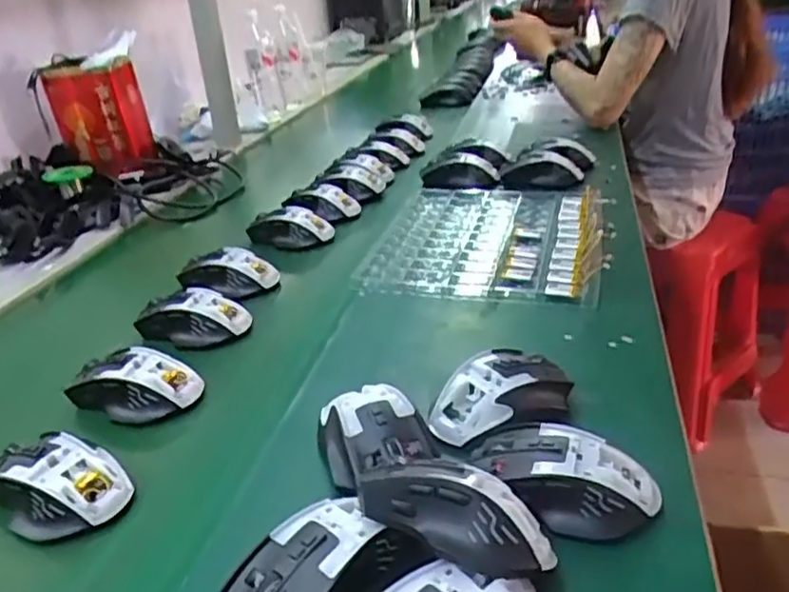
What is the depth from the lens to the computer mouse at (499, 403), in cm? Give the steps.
Edges: (426, 422), (572, 381)
Real size across the view ≈ 11.2 cm
Apparent size = √((572 − 426)² + (422 − 381)²) = 152 px
Focal length ≈ 680 px
Depth = focal length × real size ÷ apparent size = 680 × 11.2 ÷ 152 = 50.1 cm
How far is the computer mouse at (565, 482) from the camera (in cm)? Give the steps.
Edges: (512, 427), (633, 532)
Real size across the view ≈ 10.1 cm
Apparent size = √((633 − 512)² + (532 − 427)²) = 160 px
Depth = focal length × real size ÷ apparent size = 680 × 10.1 ÷ 160 = 42.9 cm
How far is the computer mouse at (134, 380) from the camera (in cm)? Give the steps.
Edges: (85, 364), (192, 407)
Real size across the view ≈ 9.8 cm
Apparent size = √((192 − 85)² + (407 − 364)²) = 115 px
Depth = focal length × real size ÷ apparent size = 680 × 9.8 ÷ 115 = 57.9 cm
